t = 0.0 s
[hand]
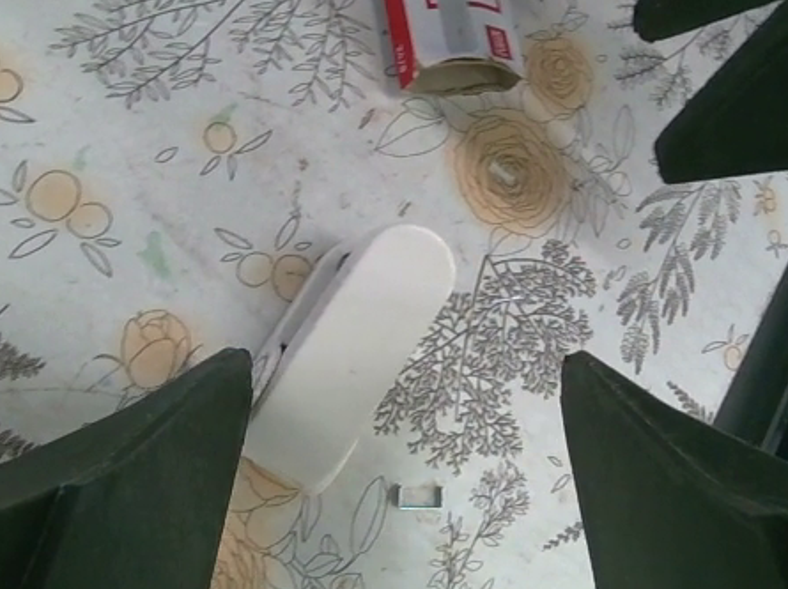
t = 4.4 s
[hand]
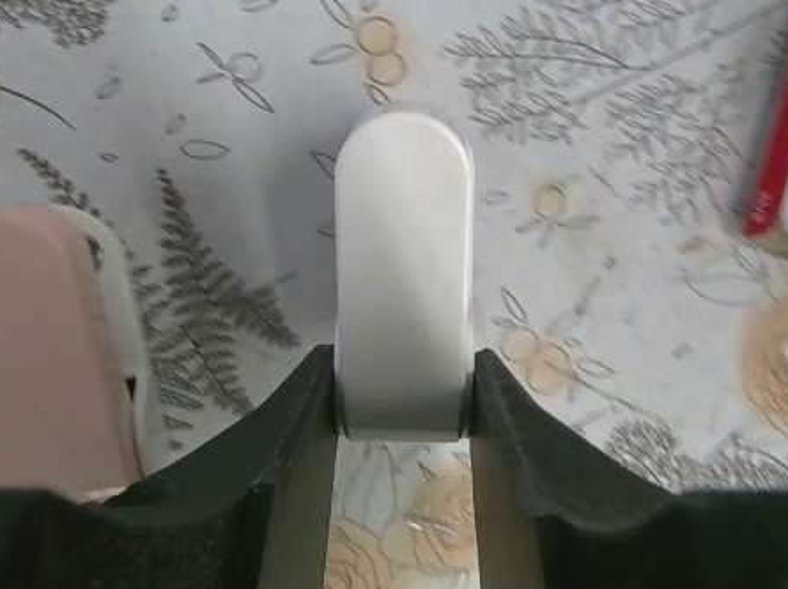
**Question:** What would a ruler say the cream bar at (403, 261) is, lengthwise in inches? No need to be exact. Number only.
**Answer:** 2

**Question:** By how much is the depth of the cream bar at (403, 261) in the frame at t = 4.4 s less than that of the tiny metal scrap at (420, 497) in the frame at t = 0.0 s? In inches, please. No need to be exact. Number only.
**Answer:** 3

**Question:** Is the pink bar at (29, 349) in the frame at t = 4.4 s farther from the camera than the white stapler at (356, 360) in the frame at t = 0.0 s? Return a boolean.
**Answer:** False

